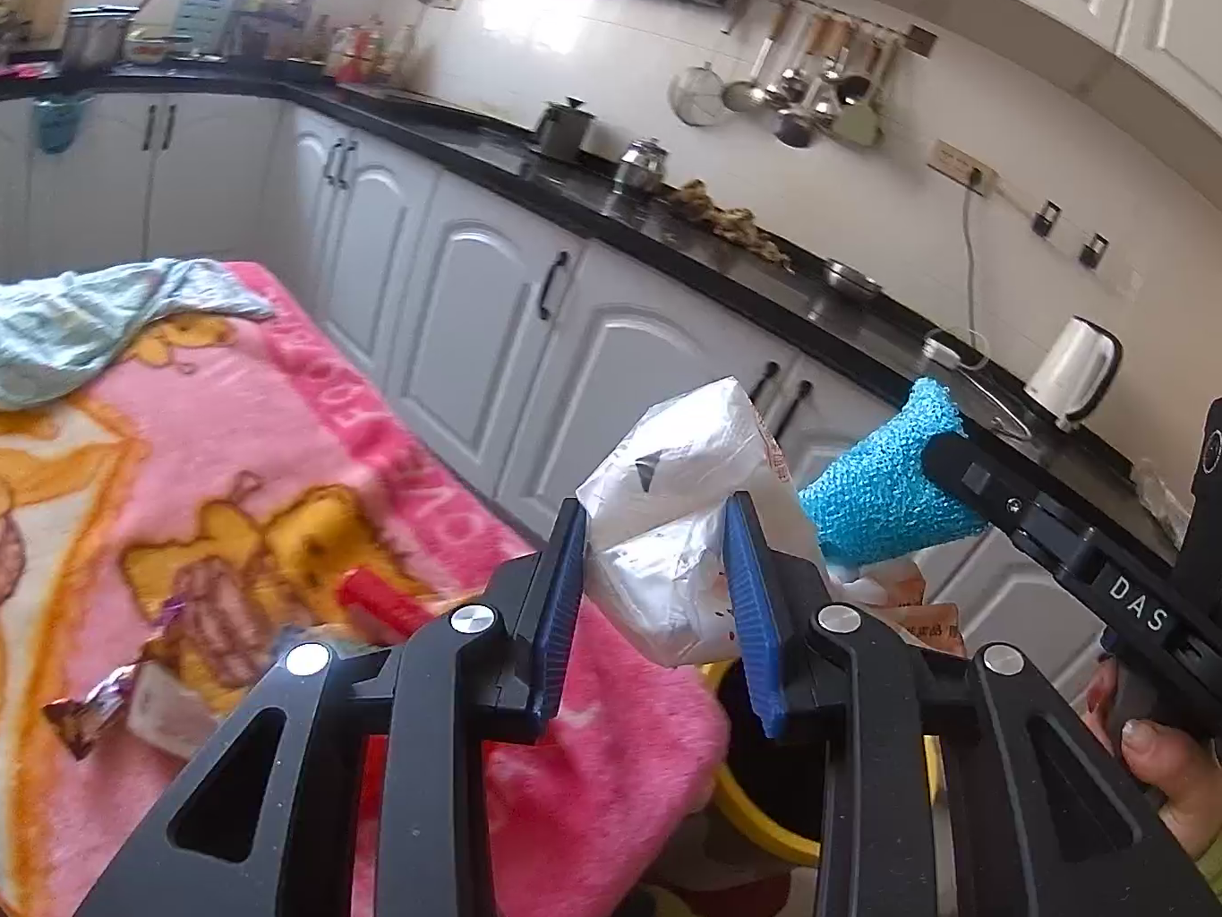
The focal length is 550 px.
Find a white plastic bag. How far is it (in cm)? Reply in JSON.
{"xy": [656, 497], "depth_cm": 11.7}
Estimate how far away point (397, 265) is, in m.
1.132
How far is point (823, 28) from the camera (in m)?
1.118
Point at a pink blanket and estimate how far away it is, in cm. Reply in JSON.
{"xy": [234, 444], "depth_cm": 36.0}
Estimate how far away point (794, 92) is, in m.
1.189
